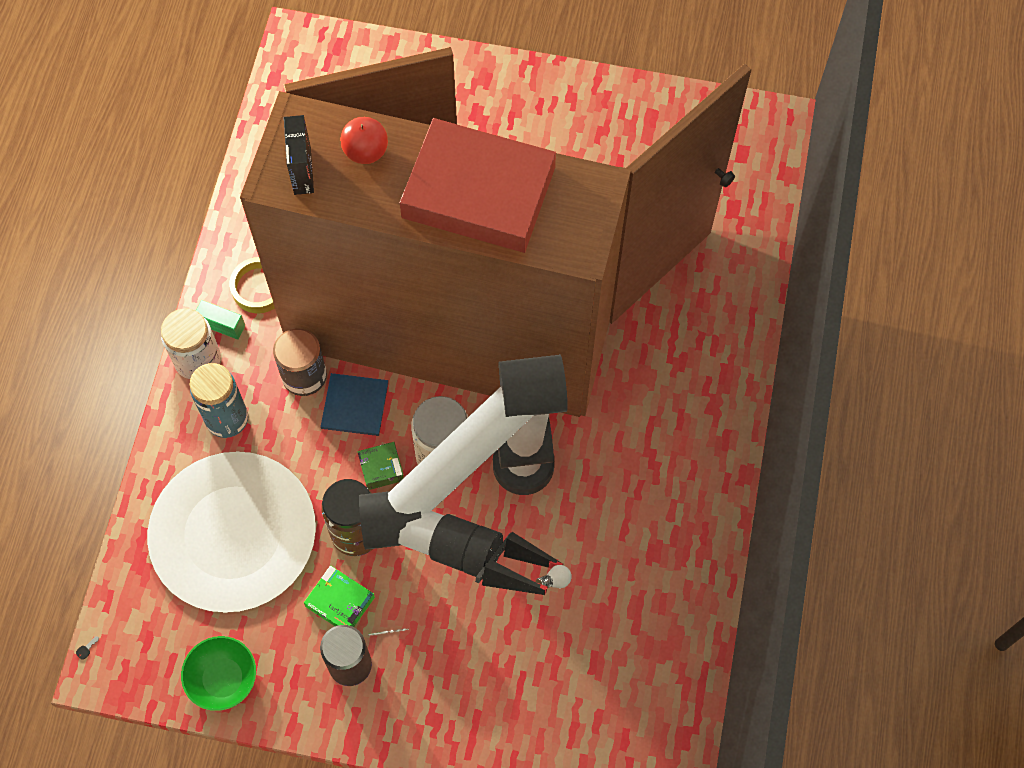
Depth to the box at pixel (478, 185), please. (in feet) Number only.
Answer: 6.8
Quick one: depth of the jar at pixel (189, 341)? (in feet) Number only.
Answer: 8.0
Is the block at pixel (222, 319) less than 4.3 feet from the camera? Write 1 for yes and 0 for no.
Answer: 0
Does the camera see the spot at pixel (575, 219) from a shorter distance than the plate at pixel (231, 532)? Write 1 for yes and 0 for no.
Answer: 1
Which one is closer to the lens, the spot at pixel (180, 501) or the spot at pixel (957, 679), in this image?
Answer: spot at pixel (180, 501)
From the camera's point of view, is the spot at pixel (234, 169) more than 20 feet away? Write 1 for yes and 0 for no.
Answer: 0
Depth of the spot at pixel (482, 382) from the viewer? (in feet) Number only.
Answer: 8.2
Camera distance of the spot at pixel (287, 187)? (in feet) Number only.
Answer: 7.0
